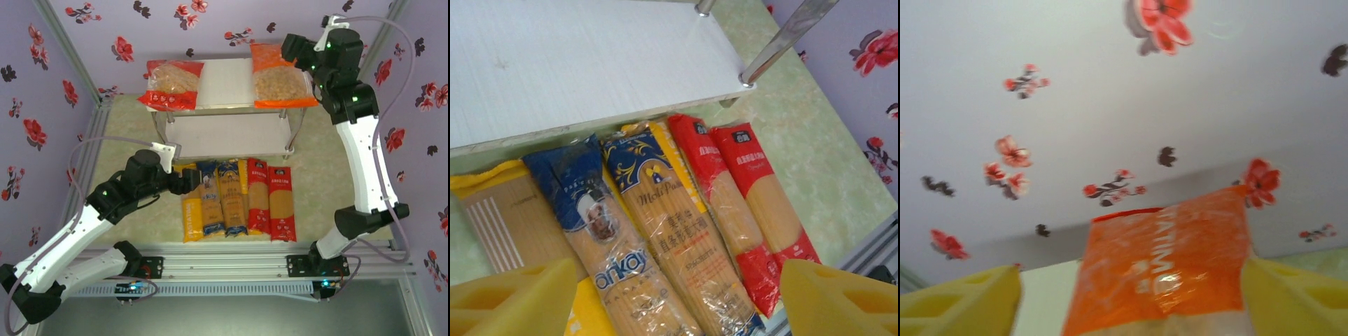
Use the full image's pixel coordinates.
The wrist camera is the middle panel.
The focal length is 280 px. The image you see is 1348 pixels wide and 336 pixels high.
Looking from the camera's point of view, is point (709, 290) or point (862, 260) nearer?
point (709, 290)

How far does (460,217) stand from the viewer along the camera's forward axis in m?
0.284

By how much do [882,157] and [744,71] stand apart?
452 mm

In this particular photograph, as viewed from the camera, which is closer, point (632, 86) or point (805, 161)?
point (632, 86)

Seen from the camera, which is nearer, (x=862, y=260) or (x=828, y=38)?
(x=862, y=260)

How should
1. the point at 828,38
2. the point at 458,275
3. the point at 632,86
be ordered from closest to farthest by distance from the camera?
1. the point at 458,275
2. the point at 632,86
3. the point at 828,38

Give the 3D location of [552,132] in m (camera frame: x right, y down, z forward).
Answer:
(-0.130, -0.039, 0.300)

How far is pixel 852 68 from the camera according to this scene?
66.7cm

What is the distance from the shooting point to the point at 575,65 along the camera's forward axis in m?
0.343

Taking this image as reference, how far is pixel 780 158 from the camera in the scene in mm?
528

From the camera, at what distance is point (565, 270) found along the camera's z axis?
0.284 feet

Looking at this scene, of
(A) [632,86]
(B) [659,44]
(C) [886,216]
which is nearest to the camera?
(A) [632,86]

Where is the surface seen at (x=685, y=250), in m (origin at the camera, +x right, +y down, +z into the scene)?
(0.012, 0.093, 0.313)

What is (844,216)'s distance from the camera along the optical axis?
20.99 inches

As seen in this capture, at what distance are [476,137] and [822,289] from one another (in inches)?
11.78

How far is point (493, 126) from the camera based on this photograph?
0.272 metres

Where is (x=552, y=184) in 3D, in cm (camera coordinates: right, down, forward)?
(-12.7, 1.7, 29.1)

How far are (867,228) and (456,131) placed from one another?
67.1cm

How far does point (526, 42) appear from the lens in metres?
0.327

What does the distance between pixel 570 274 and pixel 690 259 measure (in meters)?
0.237

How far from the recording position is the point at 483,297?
0.070 m

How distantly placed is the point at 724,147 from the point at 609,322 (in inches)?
11.46

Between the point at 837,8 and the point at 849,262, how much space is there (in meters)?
0.581
